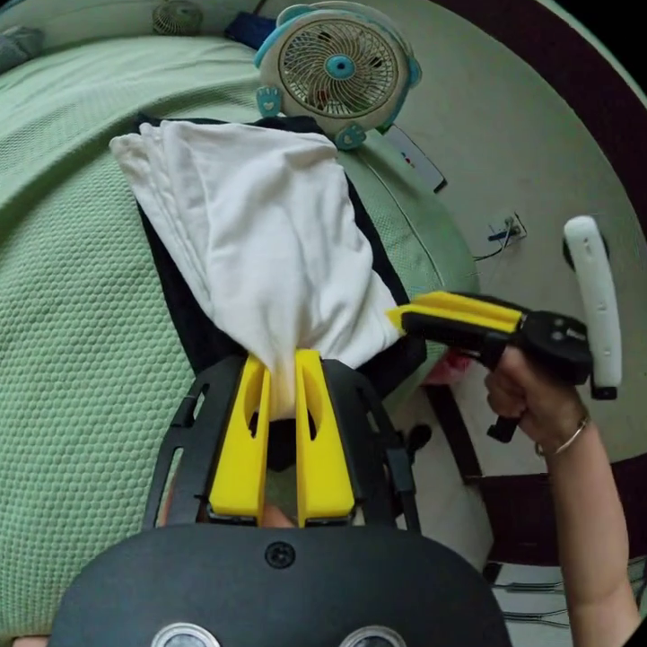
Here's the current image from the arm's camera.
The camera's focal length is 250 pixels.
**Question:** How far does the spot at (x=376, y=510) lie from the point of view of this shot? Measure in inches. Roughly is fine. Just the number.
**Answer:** 2

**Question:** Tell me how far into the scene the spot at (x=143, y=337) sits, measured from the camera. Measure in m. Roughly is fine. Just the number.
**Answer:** 0.16

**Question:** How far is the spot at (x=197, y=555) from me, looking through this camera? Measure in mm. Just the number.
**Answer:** 34

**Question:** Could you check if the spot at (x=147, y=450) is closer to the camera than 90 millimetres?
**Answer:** no

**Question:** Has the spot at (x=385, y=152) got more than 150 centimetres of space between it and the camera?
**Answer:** no

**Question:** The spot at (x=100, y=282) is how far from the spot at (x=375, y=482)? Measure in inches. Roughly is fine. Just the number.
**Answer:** 9

